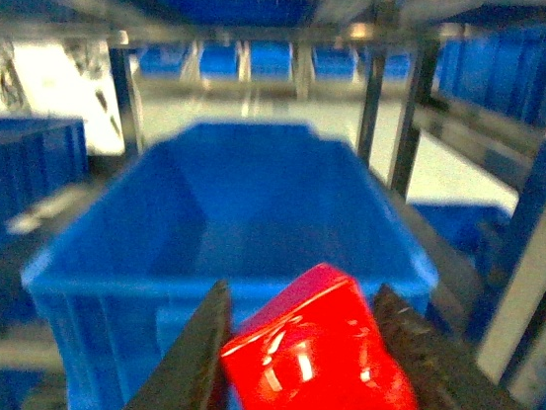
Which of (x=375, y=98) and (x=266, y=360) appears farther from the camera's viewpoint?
(x=375, y=98)

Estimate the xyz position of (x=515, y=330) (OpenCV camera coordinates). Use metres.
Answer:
(0.262, 0.136, 0.434)

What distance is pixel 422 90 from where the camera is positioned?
996 mm

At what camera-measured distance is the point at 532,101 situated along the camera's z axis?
0.690 m

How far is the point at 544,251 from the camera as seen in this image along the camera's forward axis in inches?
15.06

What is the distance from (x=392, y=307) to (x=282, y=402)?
28mm

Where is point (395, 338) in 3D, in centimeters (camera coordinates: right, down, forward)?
(2.4, 2.6, 7.7)

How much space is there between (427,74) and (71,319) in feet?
3.126

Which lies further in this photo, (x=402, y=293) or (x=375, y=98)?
(x=375, y=98)

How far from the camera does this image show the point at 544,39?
0.689 m

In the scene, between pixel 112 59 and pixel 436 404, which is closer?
pixel 436 404

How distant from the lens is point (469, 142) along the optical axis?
0.777 meters

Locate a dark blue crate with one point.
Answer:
(227, 217)

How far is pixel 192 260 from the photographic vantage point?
24.85 inches

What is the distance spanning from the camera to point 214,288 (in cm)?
8.5

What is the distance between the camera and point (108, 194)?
448mm

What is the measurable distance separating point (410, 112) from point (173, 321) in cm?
90.7

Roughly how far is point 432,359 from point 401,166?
107.3 cm
